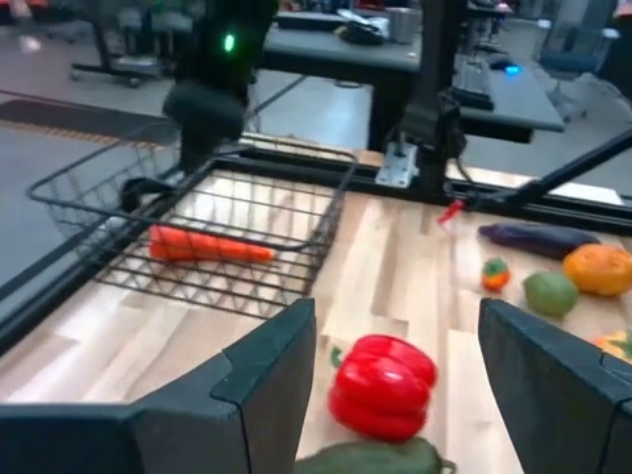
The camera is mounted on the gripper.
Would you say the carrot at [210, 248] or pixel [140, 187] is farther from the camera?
Pixel [140, 187] lies farther out.

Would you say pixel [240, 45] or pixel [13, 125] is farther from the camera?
Pixel [13, 125] lies farther out.

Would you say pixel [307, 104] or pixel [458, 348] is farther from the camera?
Pixel [307, 104] lies farther out.

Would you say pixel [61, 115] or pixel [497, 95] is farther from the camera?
Pixel [61, 115] lies farther out.

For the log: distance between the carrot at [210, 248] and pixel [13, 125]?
That's roughly 347.0 centimeters.

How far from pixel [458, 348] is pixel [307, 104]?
I get 353.8 centimeters.

